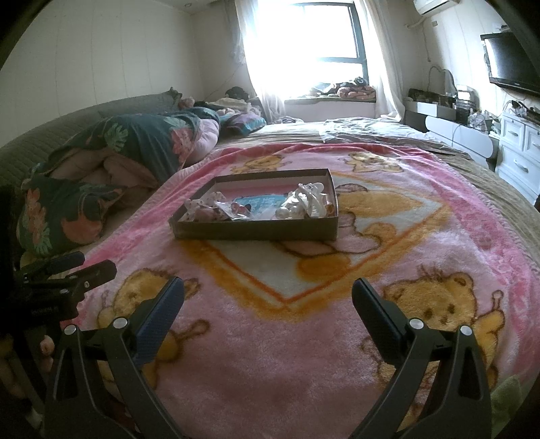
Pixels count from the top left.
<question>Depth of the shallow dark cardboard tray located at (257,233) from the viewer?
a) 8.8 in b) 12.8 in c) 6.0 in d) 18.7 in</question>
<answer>b) 12.8 in</answer>
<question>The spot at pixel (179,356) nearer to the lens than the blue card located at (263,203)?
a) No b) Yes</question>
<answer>b) Yes</answer>
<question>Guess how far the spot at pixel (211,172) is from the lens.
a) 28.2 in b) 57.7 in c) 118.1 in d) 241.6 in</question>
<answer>a) 28.2 in</answer>
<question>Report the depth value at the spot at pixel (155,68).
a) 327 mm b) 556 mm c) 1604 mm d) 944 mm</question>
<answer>c) 1604 mm</answer>
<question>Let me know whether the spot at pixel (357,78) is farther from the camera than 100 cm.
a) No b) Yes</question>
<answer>b) Yes</answer>
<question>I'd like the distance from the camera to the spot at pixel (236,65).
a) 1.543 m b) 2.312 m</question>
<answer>b) 2.312 m</answer>
